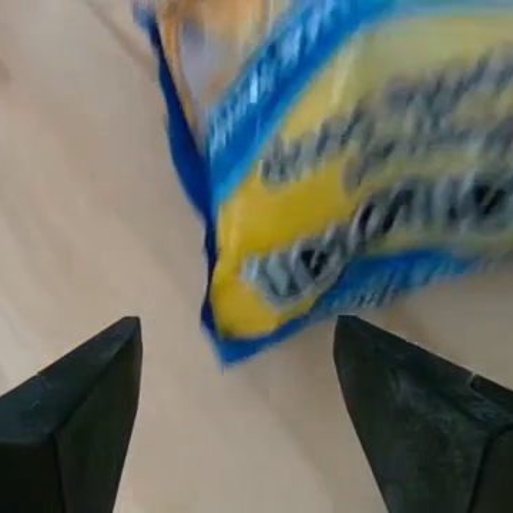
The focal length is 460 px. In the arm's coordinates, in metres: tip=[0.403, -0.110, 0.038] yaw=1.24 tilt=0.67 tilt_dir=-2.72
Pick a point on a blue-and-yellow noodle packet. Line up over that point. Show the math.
Blue-and-yellow noodle packet: pixel (415, 136)
Going straight down, the gripper lands at: (264, 339)
Error right in the image: about 0.039 m
Error up in the image: about 0.042 m
Image right, in the arm's axes = (cos(yaw), sin(yaw)) = (cos(1.24), sin(1.24)) = (0.325, 0.946)
Image up, in the arm's axes = (-sin(yaw), cos(yaw)) = (-0.946, 0.325)
Move = error right * image right + error up * image up = 0.039 * (0.325, 0.946) + 0.042 * (-0.946, 0.325) = (-0.027, 0.051) m
Goal = tip + move = (0.403, -0.110) + (-0.027, 0.051) = (0.376, -0.059) m
Distance to move = sqrt((-0.027)^2 + 0.051^2) = 0.058 m
Lined up before the move (within 0.02 m)? 0.058 >= 0.02, so no
